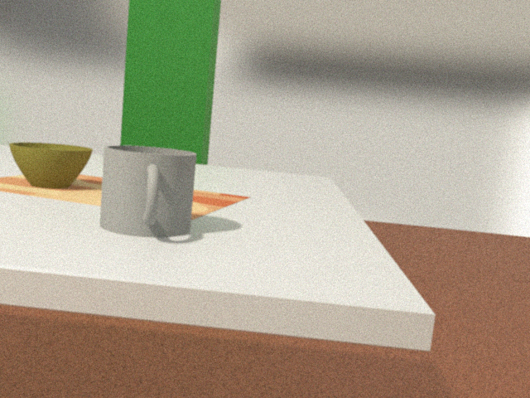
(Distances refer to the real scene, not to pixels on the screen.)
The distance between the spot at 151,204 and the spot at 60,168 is 0.290 m.
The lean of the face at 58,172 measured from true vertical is 32 deg.
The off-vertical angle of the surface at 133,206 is 0 deg.
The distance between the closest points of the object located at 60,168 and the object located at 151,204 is 0.165 m.
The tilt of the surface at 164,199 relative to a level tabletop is 90 deg.
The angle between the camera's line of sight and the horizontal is 8 deg.
